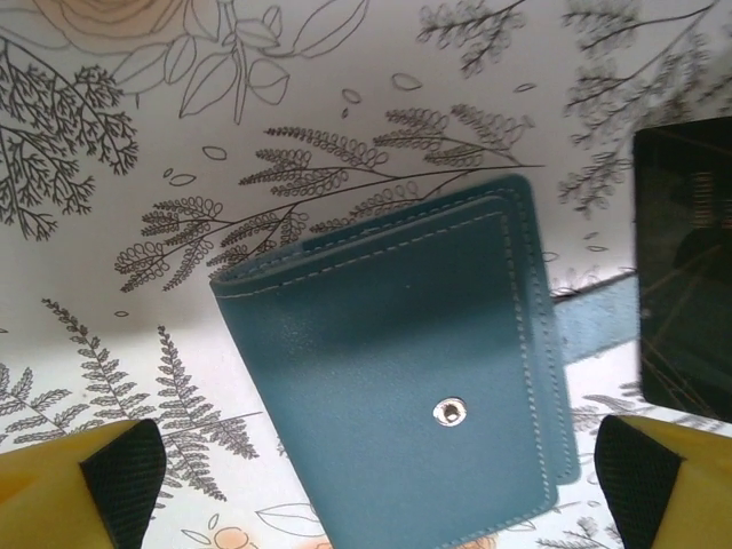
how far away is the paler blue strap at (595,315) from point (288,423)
approx 3.7 inches
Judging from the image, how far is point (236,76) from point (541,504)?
Close to 5.9 inches.
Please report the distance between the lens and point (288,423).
I'd say 4.5 inches.
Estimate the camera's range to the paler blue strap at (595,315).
It's roughly 5.2 inches from the lens.
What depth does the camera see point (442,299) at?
Estimated at 4.2 inches.
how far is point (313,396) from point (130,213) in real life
I'd say 2.5 inches.
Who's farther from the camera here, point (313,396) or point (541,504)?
Farther: point (541,504)
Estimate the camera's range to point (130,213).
That's 4.2 inches.
